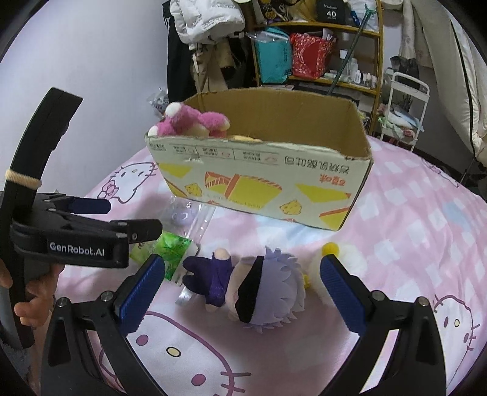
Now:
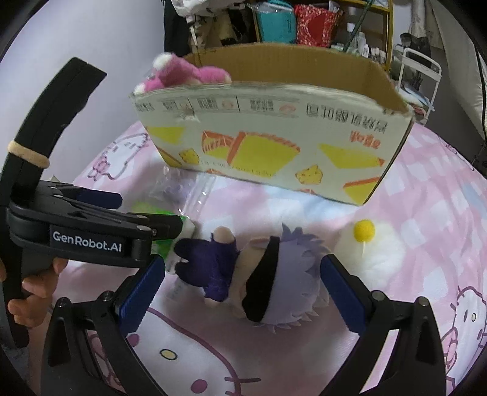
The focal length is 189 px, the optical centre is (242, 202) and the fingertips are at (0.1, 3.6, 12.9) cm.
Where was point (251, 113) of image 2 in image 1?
[244, 161]
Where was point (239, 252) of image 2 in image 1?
[233, 267]
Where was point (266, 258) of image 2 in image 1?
[253, 271]
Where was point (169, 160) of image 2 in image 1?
[176, 191]
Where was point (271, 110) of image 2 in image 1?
[258, 160]
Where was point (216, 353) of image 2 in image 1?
[213, 351]
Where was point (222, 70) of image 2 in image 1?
[221, 115]
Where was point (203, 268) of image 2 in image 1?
[205, 280]
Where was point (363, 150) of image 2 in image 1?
[332, 187]
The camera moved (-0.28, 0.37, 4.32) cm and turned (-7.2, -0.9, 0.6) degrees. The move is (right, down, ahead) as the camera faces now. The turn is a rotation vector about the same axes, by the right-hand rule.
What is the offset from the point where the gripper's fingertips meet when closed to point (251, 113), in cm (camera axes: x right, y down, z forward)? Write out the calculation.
In image 1: (244, 161)
Lens distortion: too large to triangulate
Depth by eye ~ 12.3 cm
Right of the camera ~ 0.6 cm
Down from the camera ~ -6.3 cm
Offset = (right, down, depth) - fingertips = (0.6, -6.3, 12.3) - (0.1, 3.6, 12.9) = (0.5, -9.9, -0.6) cm
Would closing now pinch that exact spot? no
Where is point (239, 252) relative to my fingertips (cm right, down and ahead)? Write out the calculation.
In image 1: (233, 267)
Lens distortion: too large to triangulate
Depth by eye ~ 12.4 cm
Right of the camera = (x - centre x) * depth / focal length = (239 - 242) * 12.4 / 189 = -0.2 cm
Down from the camera = (y - centre y) * depth / focal length = (252 - 202) * 12.4 / 189 = 3.3 cm
Offset = (right, down, depth) - fingertips = (-0.2, 3.3, 12.4) - (0.1, 3.6, 12.9) = (-0.3, -0.3, -0.5) cm
Would closing now pinch that exact spot? yes
